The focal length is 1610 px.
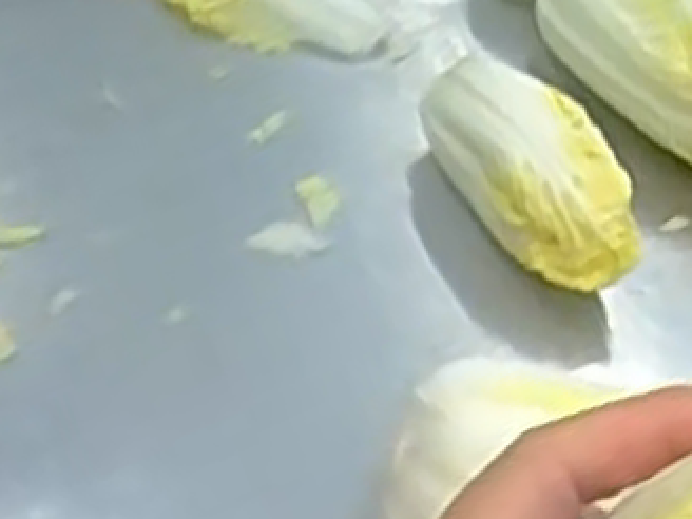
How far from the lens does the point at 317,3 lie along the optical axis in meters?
0.730

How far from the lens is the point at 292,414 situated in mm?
591

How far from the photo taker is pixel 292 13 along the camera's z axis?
2.378 ft

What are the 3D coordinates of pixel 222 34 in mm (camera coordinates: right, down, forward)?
(-55, -99, 718)

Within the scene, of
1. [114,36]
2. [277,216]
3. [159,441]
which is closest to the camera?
[159,441]

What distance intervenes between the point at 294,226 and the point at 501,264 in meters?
0.085

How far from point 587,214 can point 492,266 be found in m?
0.061

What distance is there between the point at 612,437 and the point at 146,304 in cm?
35.3

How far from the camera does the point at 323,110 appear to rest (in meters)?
0.688

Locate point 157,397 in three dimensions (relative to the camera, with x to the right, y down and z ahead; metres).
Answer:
(-0.070, 0.051, 0.593)

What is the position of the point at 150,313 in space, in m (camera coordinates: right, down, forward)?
(-0.075, 0.021, 0.615)

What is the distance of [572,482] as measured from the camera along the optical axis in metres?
0.286

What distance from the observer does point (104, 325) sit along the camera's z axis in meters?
0.614

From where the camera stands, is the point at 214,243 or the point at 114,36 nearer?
the point at 214,243

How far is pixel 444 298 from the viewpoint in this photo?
633 mm

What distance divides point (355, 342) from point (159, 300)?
0.254 feet

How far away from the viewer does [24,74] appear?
2.293 ft

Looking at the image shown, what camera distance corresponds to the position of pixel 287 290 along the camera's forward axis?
2.060 ft

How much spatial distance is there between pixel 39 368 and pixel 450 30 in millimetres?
249

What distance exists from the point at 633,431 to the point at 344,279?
0.353m

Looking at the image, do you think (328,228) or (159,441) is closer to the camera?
(159,441)

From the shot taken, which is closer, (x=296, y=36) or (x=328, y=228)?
(x=328, y=228)

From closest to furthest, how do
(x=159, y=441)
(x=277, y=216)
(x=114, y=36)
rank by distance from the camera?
(x=159, y=441) → (x=277, y=216) → (x=114, y=36)
